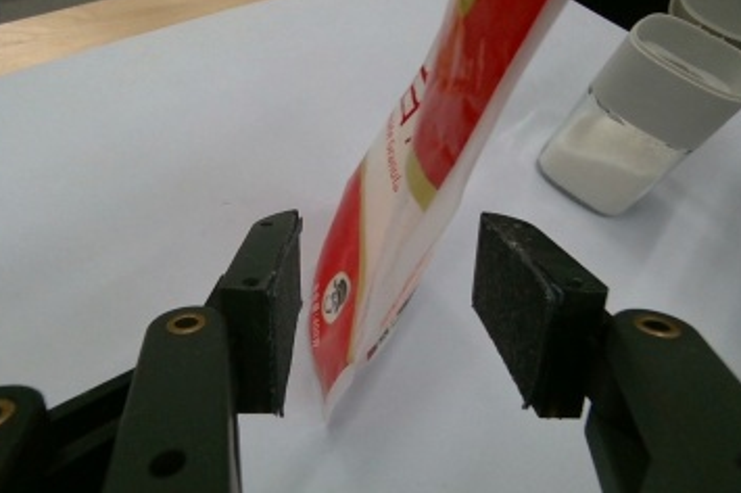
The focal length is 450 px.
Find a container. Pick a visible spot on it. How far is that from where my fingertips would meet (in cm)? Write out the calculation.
Where the fingertips would meet: at (384, 250), depth ≈ 11.2 cm
Container: at (643, 118), depth ≈ 25.8 cm
Forward = object depth - fingertip depth = 25.8 - 11.2 = 14.6 cm
Right of the fingertips ≈ 16.2 cm
Down from the fingertips ≈ -7.3 cm
Distance = √(forward² + right² + down²) = √(14.6² + 16.2² + (-7.3)²) = 23.0 cm
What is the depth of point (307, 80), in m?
0.338
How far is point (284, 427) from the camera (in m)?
0.192
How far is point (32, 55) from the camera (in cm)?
31.9
